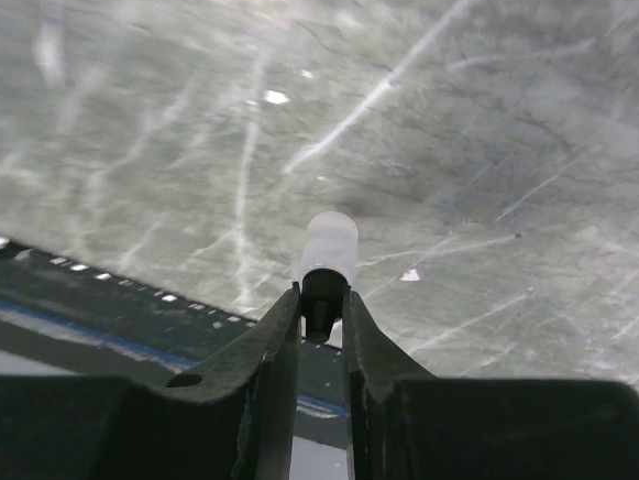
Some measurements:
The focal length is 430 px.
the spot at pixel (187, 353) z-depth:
11.2 inches
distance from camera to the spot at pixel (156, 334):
10.8 inches
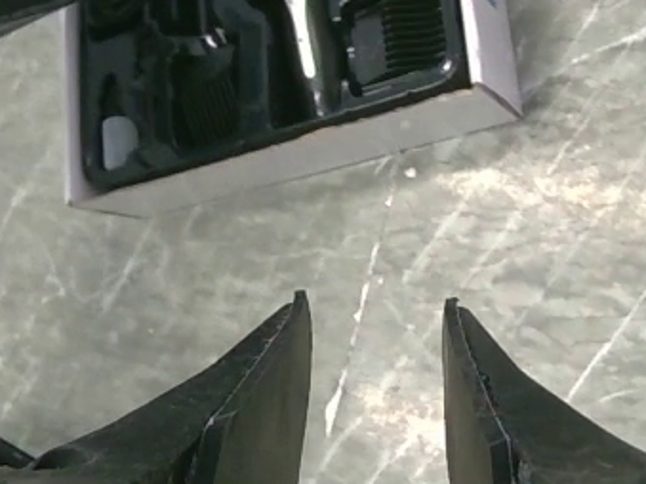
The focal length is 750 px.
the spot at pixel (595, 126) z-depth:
14.1 inches
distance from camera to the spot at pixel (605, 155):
13.9 inches
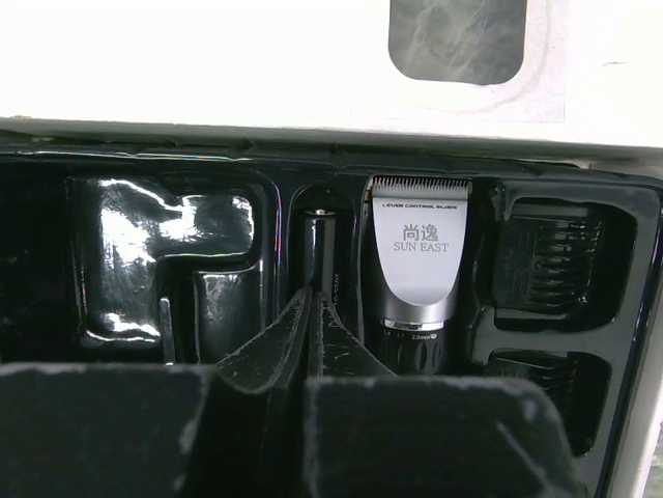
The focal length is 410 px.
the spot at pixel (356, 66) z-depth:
5.0 inches
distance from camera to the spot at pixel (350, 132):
5.2 inches
